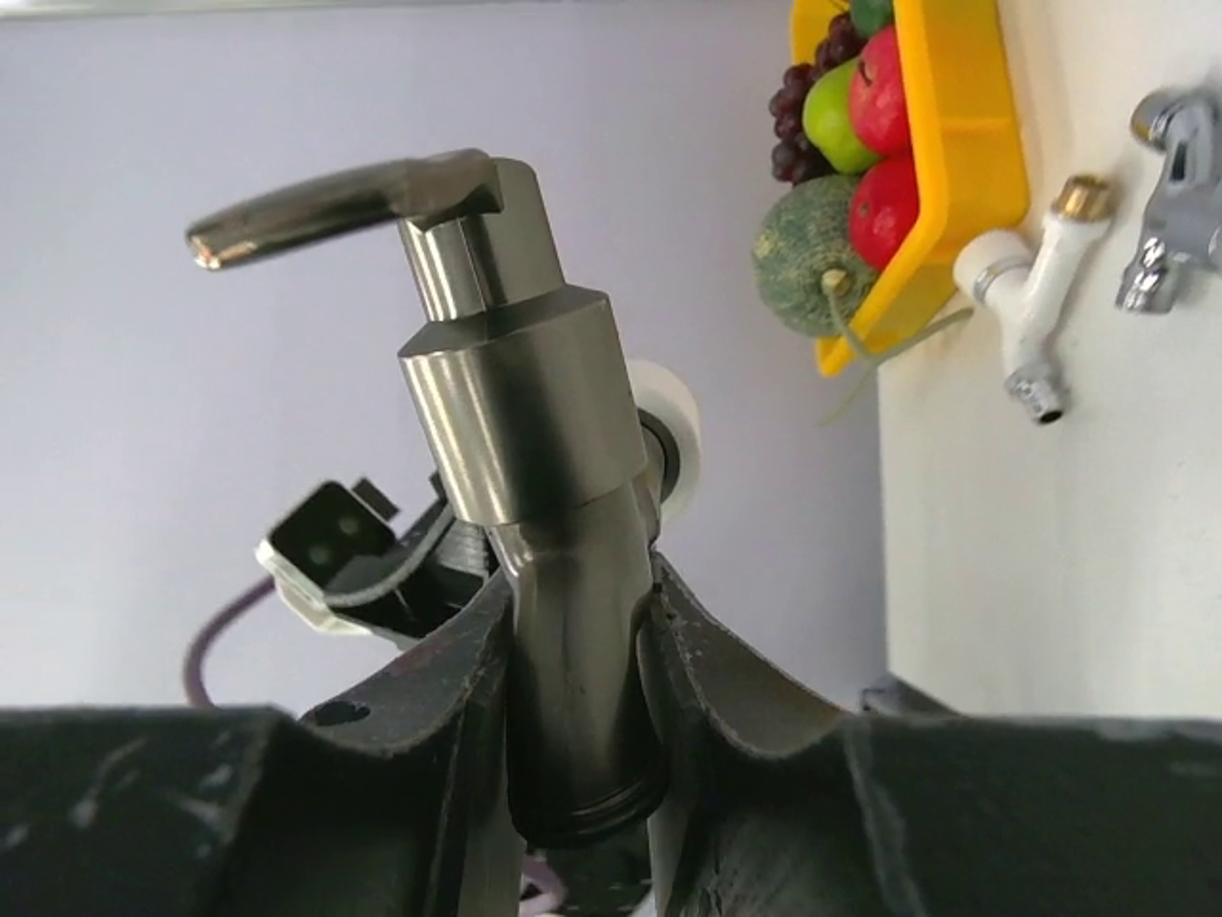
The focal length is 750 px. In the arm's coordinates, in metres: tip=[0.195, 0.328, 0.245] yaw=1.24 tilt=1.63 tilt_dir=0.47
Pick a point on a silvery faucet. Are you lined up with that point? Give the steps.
Silvery faucet: at (1173, 123)
Going straight down, the gripper lands: right of the image
Error right in the image ≈ 0.157 m, ignoring height (the point only appears left of the landing spot because of the viewpoint)
Error up in the image ≈ -0.136 m
Image right, in the arm's axes = (cos(yaw), sin(yaw)) = (cos(1.24), sin(1.24)) = (0.325, 0.946)
Image up, in the arm's axes = (-sin(yaw), cos(yaw)) = (-0.946, 0.325)
Move = error right * image right + error up * image up = 0.157 * (0.325, 0.946) + (-0.136) * (-0.946, 0.325) = (0.180, 0.104) m
New position = tip + move = (0.195, 0.328) + (0.180, 0.104) = (0.375, 0.432) m
Distance to move = sqrt(0.180^2 + 0.104^2) = 0.208 m
Lined up (within 0.02 m)? 0.208 >= 0.02, so no
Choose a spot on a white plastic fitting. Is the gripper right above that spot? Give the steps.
White plastic fitting: at (1020, 287)
Going straight down, the gripper lands: right of the image
Error right in the image ≈ 0.255 m, ignoring height (the point only appears left of the landing spot because of the viewpoint)
Error up in the image ≈ -0.088 m
Image right, in the arm's axes = (cos(yaw), sin(yaw)) = (cos(1.24), sin(1.24)) = (0.325, 0.946)
Image up, in the arm's axes = (-sin(yaw), cos(yaw)) = (-0.946, 0.325)
Move = error right * image right + error up * image up = 0.255 * (0.325, 0.946) + (-0.088) * (-0.946, 0.325) = (0.166, 0.213) m
New position = tip + move = (0.195, 0.328) + (0.166, 0.213) = (0.361, 0.541) m
Distance to move = sqrt(0.166^2 + 0.213^2) = 0.270 m
Lined up (within 0.02 m)? 0.270 >= 0.02, so no
